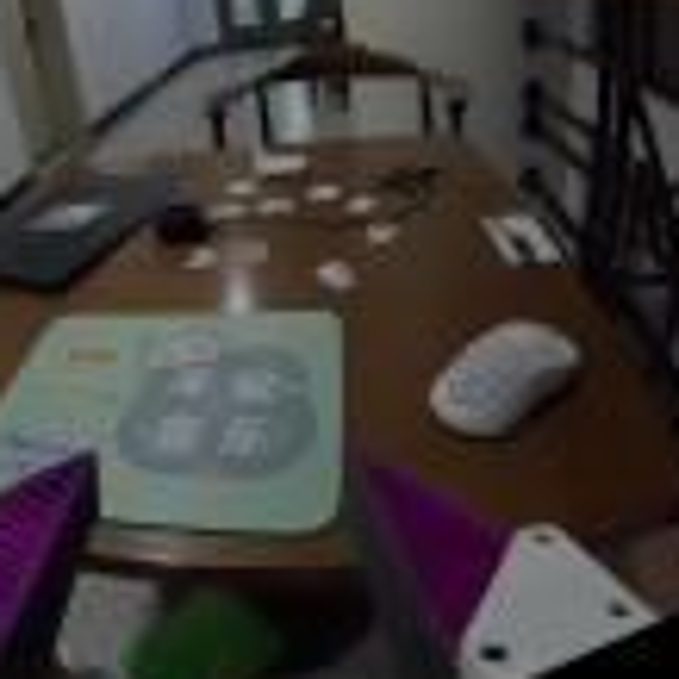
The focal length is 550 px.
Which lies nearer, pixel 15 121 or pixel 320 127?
pixel 15 121

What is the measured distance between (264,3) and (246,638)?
23.231 feet

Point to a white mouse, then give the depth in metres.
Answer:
(507, 376), 0.344 metres

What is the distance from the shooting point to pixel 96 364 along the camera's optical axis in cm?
41.0

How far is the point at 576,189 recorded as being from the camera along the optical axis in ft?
7.352

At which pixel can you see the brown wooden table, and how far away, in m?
(538, 482), 0.312 m

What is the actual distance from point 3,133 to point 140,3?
2911 mm

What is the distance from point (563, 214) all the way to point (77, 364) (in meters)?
1.576

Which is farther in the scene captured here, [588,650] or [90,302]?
[90,302]

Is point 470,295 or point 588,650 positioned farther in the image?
point 470,295

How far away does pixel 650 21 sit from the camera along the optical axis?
273.5cm

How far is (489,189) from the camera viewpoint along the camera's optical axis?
2.179 ft

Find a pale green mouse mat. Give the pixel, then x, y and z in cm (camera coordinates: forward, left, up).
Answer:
(165,420), at (36.1, 11.8, -5.8)

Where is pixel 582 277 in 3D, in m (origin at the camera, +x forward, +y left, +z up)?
(1.328, -0.649, 0.139)

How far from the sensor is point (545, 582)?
0.290ft

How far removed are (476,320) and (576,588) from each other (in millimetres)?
373

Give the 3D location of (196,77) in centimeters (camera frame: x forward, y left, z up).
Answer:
(549.4, 153.2, 294.4)

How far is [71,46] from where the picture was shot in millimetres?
3136

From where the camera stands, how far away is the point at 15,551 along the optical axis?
0.284 ft

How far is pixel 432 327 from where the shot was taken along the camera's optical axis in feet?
1.454
